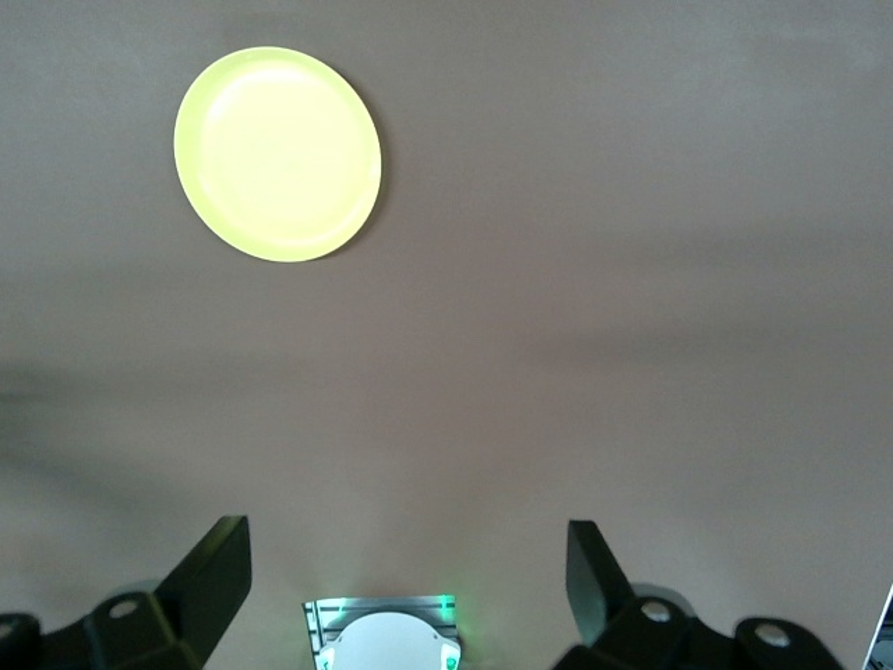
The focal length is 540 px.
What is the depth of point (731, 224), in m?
0.529
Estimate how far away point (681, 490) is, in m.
0.643
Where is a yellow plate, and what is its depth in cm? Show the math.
Location: (276, 154)
Endpoints: (207, 225), (348, 84)
Apparent size = √((348 - 207)² + (225 - 84)²) = 199 px
Physical size ≈ 18.5 cm
Distance = focal length × physical size / apparent size = 540 × 18.5 / 199 = 50.2 cm
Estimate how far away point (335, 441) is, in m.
0.611
